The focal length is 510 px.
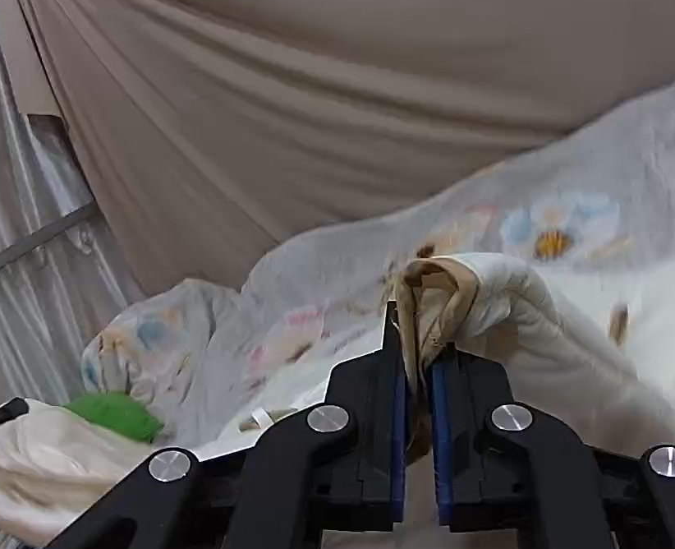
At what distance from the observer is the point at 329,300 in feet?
2.973

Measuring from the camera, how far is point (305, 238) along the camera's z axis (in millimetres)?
1050

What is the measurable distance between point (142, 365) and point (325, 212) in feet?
1.738

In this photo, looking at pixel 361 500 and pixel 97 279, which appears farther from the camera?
pixel 97 279

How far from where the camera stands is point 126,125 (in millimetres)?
1039

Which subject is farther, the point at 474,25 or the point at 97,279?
the point at 97,279

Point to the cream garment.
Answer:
[545, 306]

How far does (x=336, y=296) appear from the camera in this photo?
35.52 inches

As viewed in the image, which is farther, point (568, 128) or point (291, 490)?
point (568, 128)

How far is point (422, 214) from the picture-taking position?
0.929m

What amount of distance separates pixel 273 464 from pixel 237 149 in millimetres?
980

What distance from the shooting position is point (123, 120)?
1035mm

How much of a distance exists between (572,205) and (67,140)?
3.734 feet

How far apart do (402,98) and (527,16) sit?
252mm

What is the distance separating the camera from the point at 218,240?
3.826 feet

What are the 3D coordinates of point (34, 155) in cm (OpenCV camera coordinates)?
(-75.7, -25.5, 106.3)

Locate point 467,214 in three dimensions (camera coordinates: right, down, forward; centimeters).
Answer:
(20.9, -9.4, 79.2)

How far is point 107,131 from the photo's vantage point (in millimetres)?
1056
